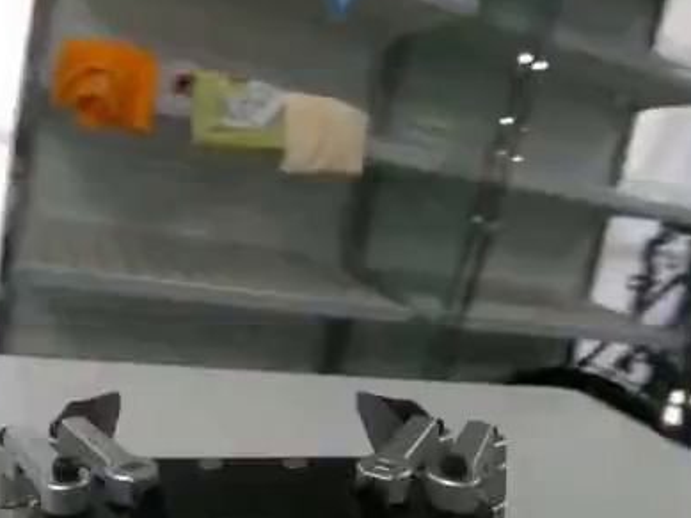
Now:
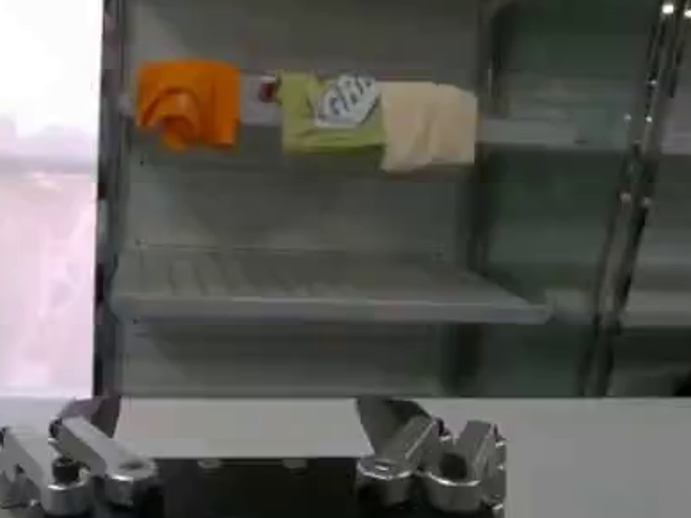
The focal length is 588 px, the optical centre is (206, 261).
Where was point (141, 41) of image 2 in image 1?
[61, 16]
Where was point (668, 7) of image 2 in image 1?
[524, 64]
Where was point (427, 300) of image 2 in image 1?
[308, 294]
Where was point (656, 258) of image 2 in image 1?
[496, 273]
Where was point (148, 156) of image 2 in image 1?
[59, 132]
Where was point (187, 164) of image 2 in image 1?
[96, 144]
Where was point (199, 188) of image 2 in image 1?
[106, 169]
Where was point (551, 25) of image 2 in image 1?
[434, 62]
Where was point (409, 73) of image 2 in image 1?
[311, 85]
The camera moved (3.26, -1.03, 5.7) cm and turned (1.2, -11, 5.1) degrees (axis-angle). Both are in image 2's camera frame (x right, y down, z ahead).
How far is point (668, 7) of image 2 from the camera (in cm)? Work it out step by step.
In image 1: (524, 64)
Lens distortion: small
Without the rotation = (524, 64) rotated by (-1.2, 11, -5.1) degrees = (663, 16)
Shift in y = 16 - 7 = 9 px, too small to triangulate
Depth ~ 99.1 cm
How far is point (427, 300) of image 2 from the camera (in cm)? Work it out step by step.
In image 1: (308, 294)
Lens distortion: small
Without the rotation = (308, 294) rotated by (-1.2, 11, -5.1) degrees = (433, 294)
Shift in x = 433 - 427 = 6 px, too small to triangulate
Depth ~ 119.8 cm
